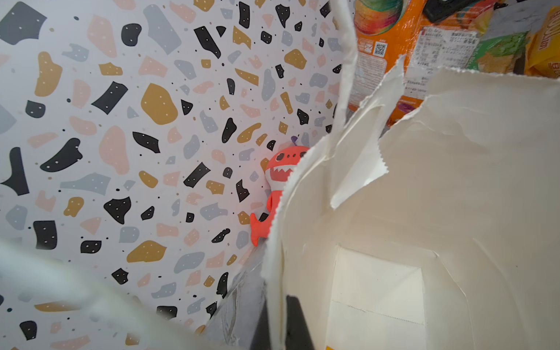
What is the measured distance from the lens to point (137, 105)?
1.402 feet

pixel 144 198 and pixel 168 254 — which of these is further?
pixel 168 254

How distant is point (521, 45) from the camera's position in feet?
1.308

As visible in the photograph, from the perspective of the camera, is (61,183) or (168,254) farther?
(168,254)

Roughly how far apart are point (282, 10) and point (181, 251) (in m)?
0.534

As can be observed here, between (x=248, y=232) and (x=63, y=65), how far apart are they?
0.426m

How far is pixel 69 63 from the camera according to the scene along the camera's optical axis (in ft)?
1.229

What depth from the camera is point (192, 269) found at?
51.6 cm

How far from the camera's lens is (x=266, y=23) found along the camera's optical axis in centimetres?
53.6

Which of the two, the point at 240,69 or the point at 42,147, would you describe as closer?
the point at 42,147

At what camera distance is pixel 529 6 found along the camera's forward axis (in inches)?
18.23

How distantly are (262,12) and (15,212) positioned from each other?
21.14 inches

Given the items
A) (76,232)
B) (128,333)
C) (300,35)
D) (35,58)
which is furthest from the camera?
(300,35)

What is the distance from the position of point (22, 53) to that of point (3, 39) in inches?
0.85

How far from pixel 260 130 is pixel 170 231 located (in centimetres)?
27.2

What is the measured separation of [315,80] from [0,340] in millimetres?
727

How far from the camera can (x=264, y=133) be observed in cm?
56.8

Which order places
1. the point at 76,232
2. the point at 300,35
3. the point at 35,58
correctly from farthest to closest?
the point at 300,35 → the point at 76,232 → the point at 35,58

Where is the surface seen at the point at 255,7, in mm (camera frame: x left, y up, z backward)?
(52, 331, -517)

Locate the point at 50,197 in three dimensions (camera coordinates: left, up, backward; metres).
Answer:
(0.351, -0.032, -0.380)

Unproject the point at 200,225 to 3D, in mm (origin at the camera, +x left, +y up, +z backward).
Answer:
(166, -99, -514)

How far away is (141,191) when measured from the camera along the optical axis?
44.7cm

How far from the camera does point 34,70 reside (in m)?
0.356
